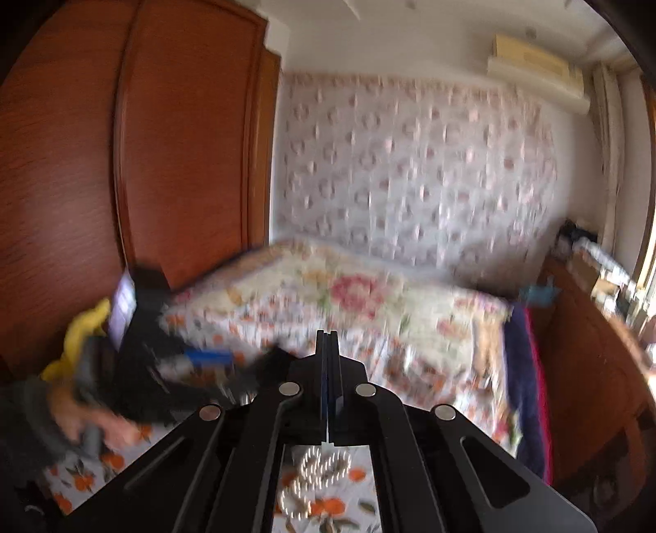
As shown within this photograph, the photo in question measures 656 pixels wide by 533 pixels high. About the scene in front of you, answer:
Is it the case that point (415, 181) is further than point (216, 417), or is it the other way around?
point (415, 181)

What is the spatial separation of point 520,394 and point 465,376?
0.265 m

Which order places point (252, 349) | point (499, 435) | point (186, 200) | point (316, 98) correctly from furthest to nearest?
1. point (316, 98)
2. point (186, 200)
3. point (499, 435)
4. point (252, 349)

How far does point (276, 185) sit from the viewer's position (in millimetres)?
2226

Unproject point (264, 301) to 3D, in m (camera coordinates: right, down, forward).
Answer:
(-0.251, 0.100, 0.990)

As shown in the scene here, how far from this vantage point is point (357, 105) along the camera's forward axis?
1655mm

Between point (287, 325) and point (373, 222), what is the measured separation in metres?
1.385

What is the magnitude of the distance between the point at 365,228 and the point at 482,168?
1080 mm

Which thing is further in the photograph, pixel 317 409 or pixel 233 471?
pixel 317 409

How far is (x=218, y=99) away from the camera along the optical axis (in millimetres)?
857

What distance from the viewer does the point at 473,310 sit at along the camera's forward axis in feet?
3.473

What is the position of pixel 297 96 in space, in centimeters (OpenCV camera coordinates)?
(-26.2, -158.1, 179.6)

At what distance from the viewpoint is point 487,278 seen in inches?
68.38

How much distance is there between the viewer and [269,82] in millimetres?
1664

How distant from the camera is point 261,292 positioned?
1.028 m

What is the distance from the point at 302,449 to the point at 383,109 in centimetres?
205.5

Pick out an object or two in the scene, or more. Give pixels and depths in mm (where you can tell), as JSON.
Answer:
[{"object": "wardrobe", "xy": [123, 164], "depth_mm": 589}, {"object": "pearl necklace", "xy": [315, 480]}]

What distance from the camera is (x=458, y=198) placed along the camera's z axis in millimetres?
1637
